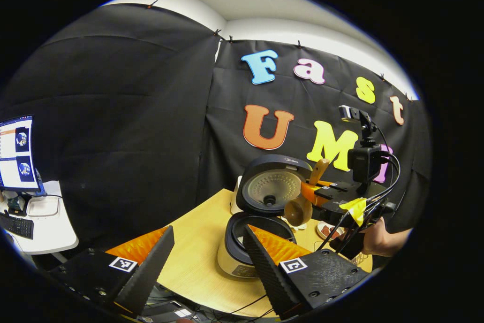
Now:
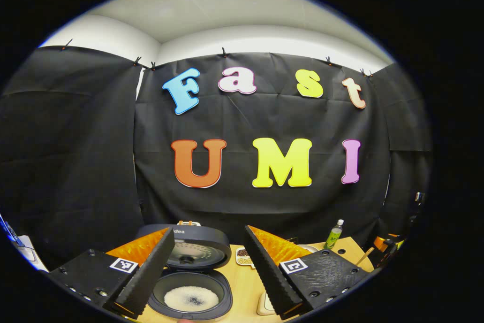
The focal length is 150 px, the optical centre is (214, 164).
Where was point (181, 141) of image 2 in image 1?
[255, 106]
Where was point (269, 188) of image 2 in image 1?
[319, 163]
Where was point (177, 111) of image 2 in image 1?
[255, 81]
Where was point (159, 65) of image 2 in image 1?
[236, 40]
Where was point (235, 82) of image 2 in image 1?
[307, 71]
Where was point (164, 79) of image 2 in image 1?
[243, 52]
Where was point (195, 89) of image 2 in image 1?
[273, 68]
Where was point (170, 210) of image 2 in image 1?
[229, 163]
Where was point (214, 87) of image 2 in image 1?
[289, 70]
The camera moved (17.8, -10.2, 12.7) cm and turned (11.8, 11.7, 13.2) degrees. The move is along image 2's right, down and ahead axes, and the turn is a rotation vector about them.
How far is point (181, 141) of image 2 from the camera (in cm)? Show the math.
Match in image 1: (255, 106)
Lens distortion: too large to triangulate
Depth ~ 81.3 cm
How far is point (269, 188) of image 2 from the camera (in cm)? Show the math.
Match in image 1: (319, 163)
Lens distortion: too large to triangulate
Depth ~ 73.5 cm
